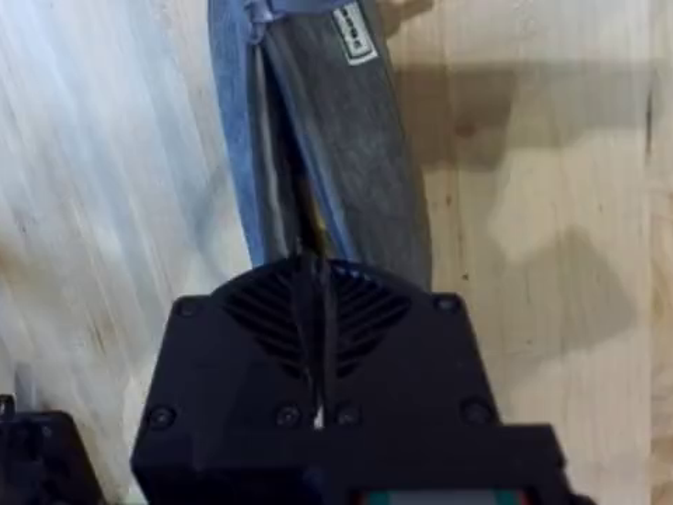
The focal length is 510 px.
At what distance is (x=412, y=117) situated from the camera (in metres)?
0.268

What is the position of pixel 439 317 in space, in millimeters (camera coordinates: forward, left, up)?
(145, -29, -18)

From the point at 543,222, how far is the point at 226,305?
191 millimetres

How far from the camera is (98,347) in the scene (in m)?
0.342

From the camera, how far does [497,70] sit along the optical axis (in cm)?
25.7

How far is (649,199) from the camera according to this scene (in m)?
0.267

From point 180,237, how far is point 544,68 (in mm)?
220

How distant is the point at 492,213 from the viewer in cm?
27.9

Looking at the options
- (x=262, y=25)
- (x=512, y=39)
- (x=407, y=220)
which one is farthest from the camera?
(x=512, y=39)

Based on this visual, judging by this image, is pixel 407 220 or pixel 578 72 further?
pixel 578 72

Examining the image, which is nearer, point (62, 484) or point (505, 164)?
point (505, 164)

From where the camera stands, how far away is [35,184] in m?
0.309

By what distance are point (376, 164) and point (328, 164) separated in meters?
0.022

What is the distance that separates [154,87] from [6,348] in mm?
219

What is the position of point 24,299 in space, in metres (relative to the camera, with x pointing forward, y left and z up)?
(0.338, 0.211, -0.032)

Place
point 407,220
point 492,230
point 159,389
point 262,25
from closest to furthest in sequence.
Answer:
point 159,389, point 262,25, point 407,220, point 492,230

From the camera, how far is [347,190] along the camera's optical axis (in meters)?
0.208

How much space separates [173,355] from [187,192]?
0.183m

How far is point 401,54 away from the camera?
10.22 inches

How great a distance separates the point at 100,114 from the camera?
0.951 feet

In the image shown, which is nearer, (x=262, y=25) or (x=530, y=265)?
(x=262, y=25)

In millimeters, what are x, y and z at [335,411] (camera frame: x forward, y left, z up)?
(117, 0, -36)

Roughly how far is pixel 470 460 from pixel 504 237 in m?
0.200
